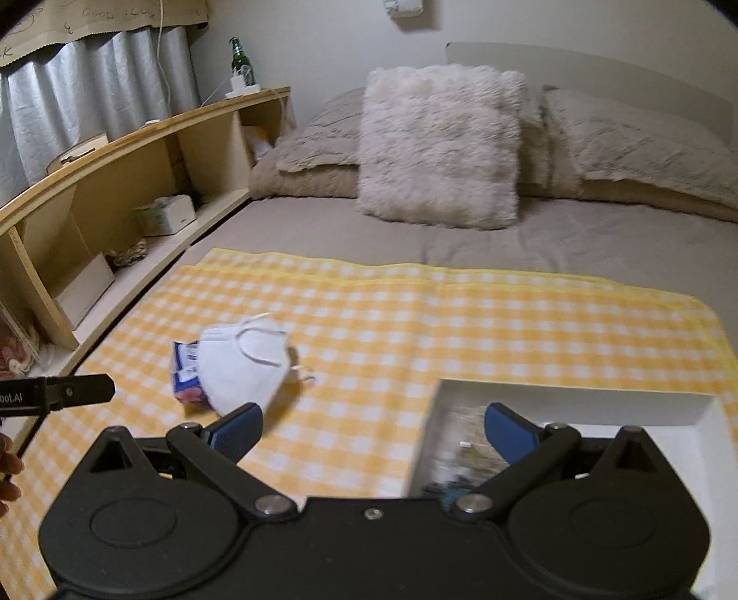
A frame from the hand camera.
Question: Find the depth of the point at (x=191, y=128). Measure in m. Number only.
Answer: 0.81

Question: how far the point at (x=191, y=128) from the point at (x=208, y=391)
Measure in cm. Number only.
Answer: 90

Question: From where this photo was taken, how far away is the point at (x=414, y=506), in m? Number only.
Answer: 0.06

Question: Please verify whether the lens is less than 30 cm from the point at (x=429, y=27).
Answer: no

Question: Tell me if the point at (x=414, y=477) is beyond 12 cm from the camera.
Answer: yes

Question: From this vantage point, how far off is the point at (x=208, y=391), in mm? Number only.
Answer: 334

